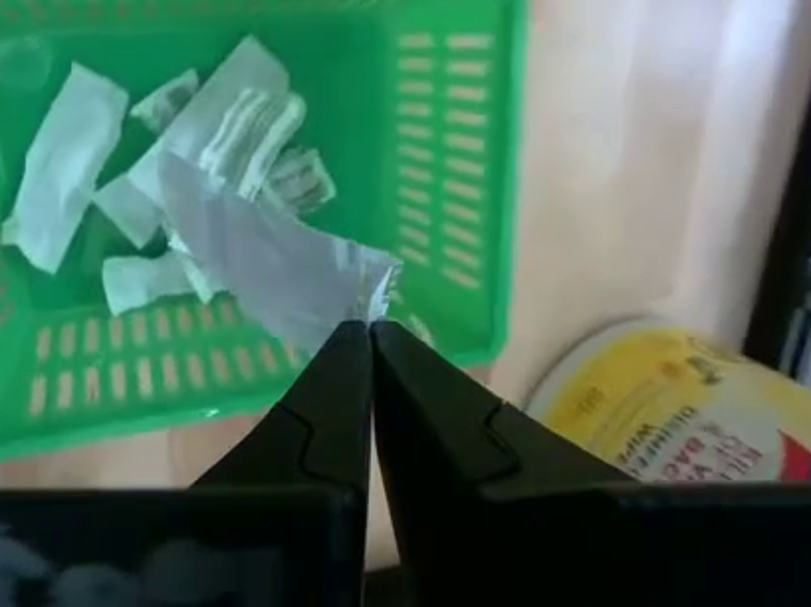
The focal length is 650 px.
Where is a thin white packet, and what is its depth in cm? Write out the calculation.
Position in the image: (80, 129)
Edges: (24, 253), (103, 78)
Size in the image = sqrt((103 - 24)**2 + (253 - 78)**2) = 192 px
Real size ~ 5.6 cm
Distance from the camera = focal length * real size / size in the image = 650 * 5.6 / 192 = 19.0 cm
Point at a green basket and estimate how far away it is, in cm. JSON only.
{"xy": [389, 28], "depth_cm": 20.6}
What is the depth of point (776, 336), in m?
0.29
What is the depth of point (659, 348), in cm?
25.3
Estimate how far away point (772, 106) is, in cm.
27.0
